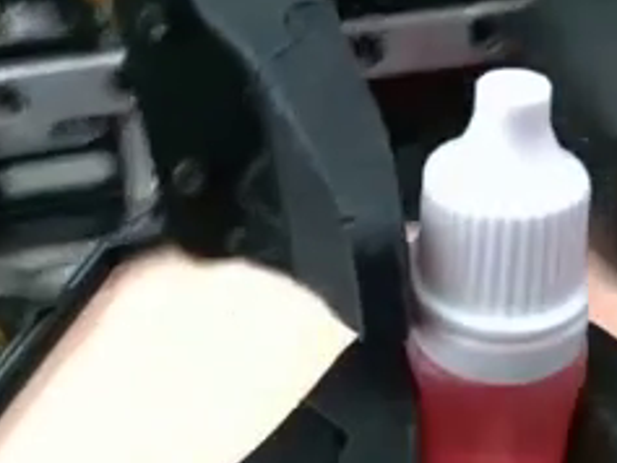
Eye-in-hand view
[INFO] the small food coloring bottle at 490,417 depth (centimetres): 8.0
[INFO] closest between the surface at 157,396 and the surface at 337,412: surface at 337,412
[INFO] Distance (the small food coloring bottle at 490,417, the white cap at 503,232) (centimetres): 1.9
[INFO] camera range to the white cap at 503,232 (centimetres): 7.2
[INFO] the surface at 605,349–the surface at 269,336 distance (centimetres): 47.7
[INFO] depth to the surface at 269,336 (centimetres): 55.7
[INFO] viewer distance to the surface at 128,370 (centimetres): 60.6
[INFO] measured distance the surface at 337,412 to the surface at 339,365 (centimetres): 1.2
